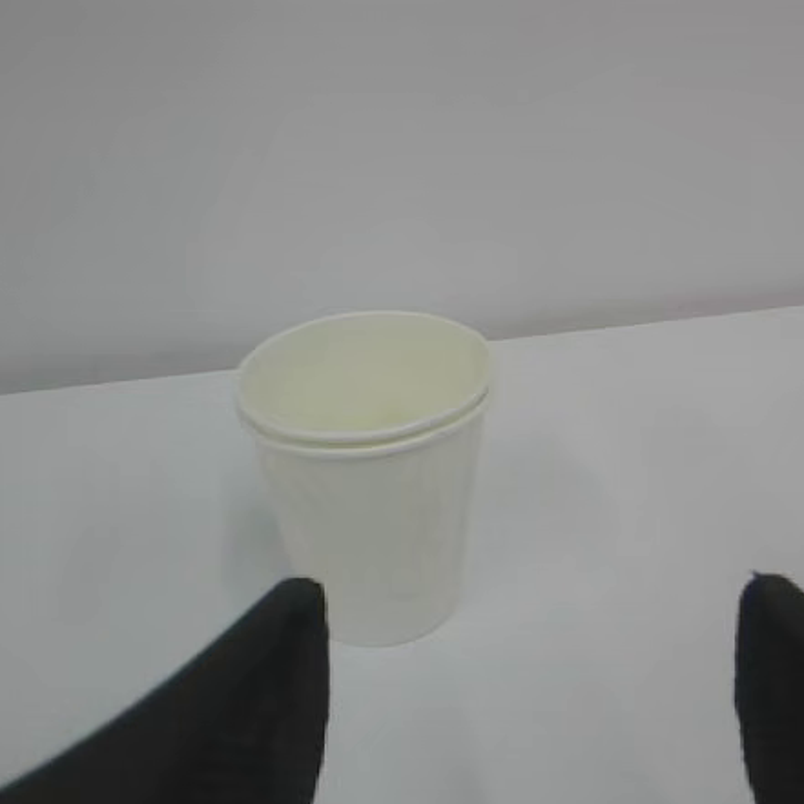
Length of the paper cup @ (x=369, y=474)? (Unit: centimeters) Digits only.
10.6

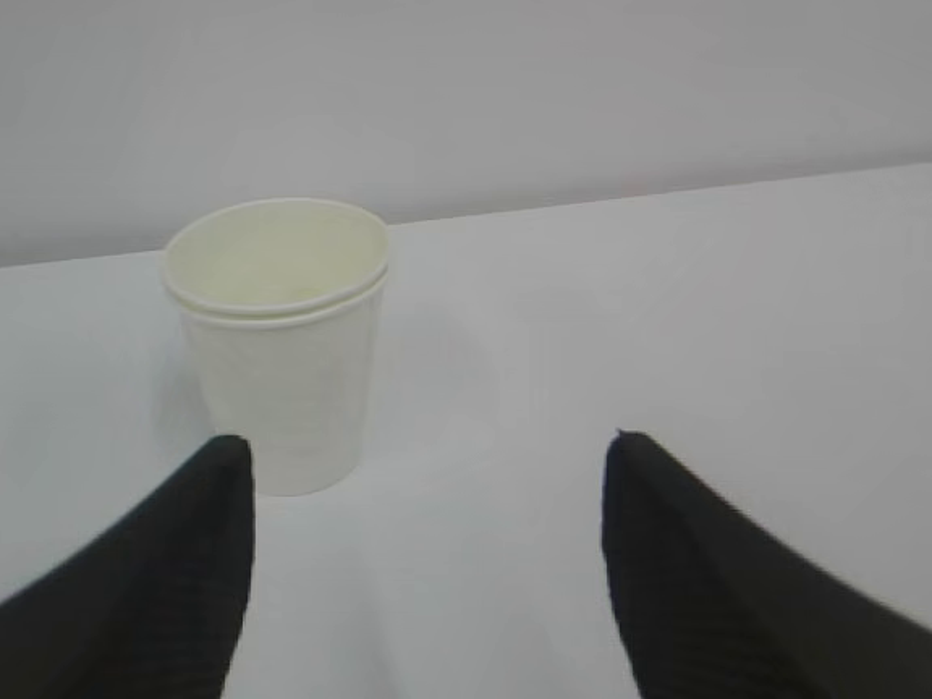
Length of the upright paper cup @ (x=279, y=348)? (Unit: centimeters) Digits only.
10.7

